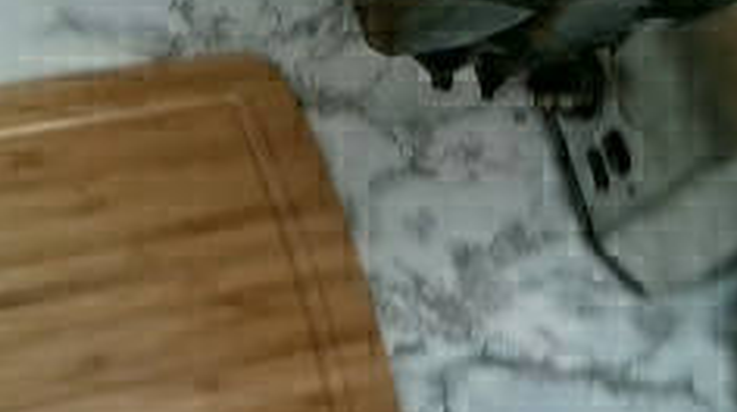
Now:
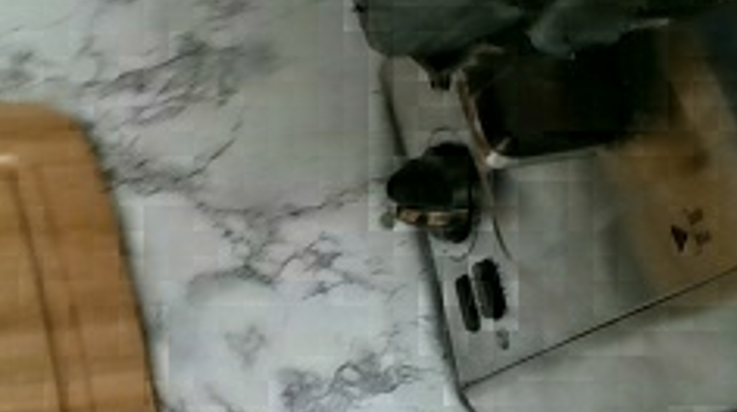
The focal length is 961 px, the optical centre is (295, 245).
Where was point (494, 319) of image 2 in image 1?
[621, 175]
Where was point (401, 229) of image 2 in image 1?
[533, 122]
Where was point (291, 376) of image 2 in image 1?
[458, 245]
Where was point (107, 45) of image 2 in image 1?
[280, 1]
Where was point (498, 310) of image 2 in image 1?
[623, 167]
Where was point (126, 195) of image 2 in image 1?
[314, 117]
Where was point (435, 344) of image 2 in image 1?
[569, 210]
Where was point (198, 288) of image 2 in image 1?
[377, 184]
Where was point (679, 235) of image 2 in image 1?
out of view
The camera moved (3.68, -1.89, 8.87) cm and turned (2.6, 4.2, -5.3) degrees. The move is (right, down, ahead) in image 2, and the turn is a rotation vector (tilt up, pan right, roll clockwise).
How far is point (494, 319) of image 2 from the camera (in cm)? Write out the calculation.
In image 1: (621, 175)
Lens distortion: small
Corrected for the turn = (621, 175) rotated by (-2.6, -4.2, 5.3) degrees = (547, 246)
Shift in y = 246 - 319 = -73 px
Pixels from centre = 246 - 245 = 1 px
Depth = (focal length * move down - pixels from centre * move ahead) / shift = (961 * (-1.89) - 1 * 8.87) / (-73) = (-1816.29 - 8.87) / (-73) = -1825.16 / (-73) = 25.0 cm
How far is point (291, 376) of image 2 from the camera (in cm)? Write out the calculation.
In image 1: (458, 245)
Lens distortion: small
Corrected for the turn = (458, 245) rotated by (-2.6, -4.2, 5.3) degrees = (384, 300)
Shift in x = 384 - 291 = 93 px
Pixels from centre = 384 - 295 = 89 px
Depth = (focal length * move right - pixels from centre * move ahead) / shift = (961 * 3.68 - 89 * 8.87) / 93 = (3536.48 - 789.43) / 93 = 2747.05 / 93 = 29.5 cm
